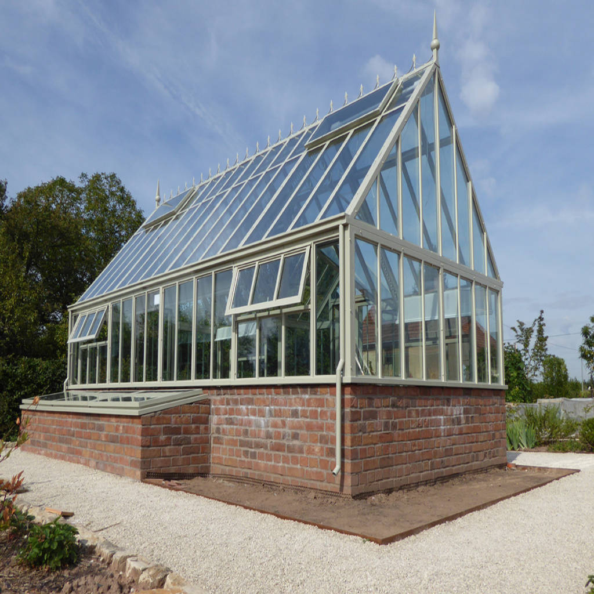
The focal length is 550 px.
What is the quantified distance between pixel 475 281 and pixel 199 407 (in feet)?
18.6

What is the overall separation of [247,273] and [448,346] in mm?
3675

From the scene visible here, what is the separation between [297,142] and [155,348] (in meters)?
5.35

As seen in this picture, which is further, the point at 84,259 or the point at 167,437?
the point at 84,259

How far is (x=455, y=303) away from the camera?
978 centimetres

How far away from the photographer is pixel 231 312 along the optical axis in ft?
29.3

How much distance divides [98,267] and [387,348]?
68.3ft

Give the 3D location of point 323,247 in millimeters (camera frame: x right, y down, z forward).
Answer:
(386, -716, 7965)

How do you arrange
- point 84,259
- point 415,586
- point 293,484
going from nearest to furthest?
point 415,586 < point 293,484 < point 84,259

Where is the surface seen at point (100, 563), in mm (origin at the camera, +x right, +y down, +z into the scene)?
(-1664, 2259, 4621)

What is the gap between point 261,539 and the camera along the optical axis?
17.7 ft

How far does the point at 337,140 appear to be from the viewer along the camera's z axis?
32.9 ft

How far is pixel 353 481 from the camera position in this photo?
7.07 m

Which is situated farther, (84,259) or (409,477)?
(84,259)

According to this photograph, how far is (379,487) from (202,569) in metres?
3.58

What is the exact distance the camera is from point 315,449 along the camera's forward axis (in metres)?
7.52

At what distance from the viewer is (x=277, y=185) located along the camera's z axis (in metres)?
10.6

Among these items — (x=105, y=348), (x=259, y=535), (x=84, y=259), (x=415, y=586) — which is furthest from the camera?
(x=84, y=259)

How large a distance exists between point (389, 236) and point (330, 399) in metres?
2.68

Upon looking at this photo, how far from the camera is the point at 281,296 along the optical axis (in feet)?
26.8

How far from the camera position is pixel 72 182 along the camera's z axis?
2653 cm

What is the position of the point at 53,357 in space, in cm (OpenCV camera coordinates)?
(-1013, 252, 2264)

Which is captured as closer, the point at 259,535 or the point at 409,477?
the point at 259,535
